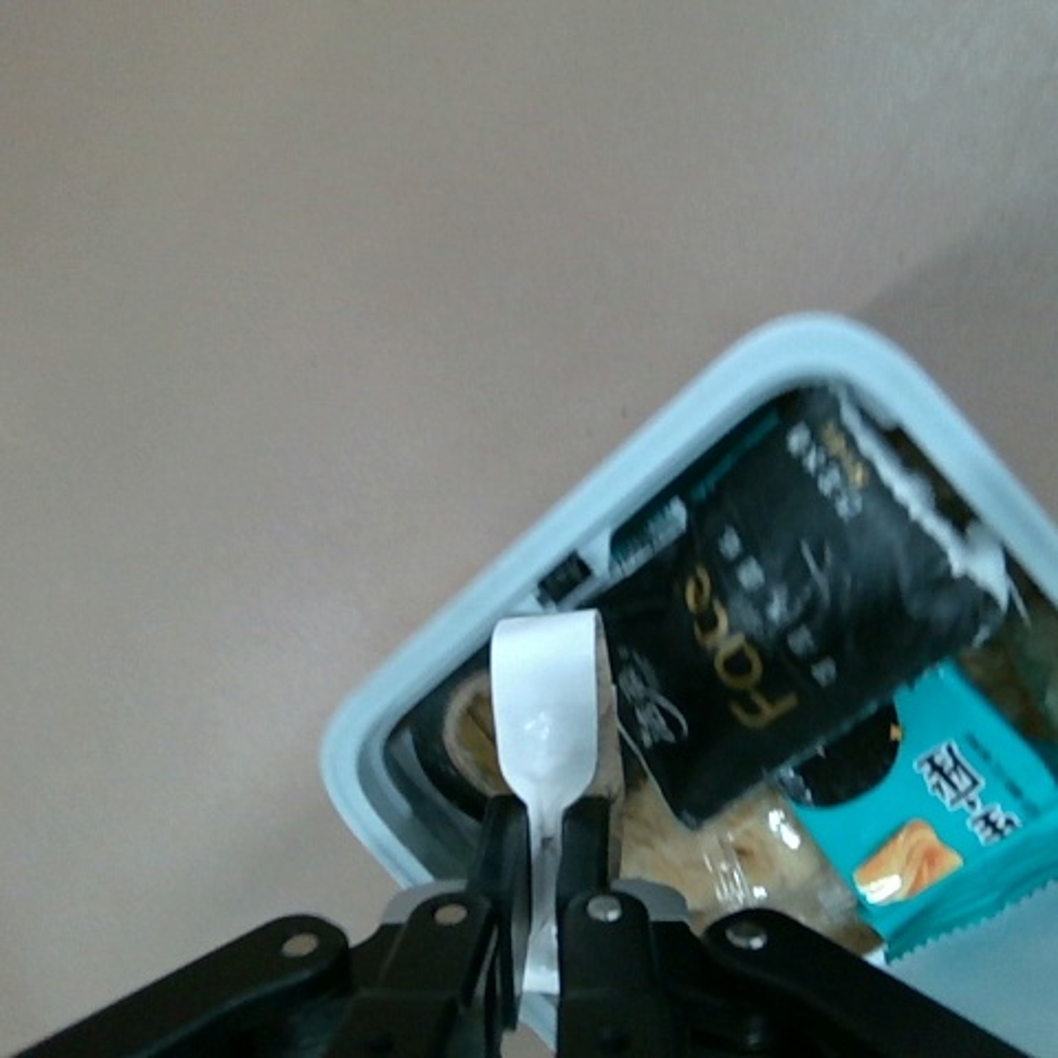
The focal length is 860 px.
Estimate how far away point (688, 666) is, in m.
0.160
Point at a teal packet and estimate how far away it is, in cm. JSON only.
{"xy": [979, 816], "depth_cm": 16.7}
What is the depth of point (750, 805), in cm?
18.6
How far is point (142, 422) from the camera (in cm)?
32.9
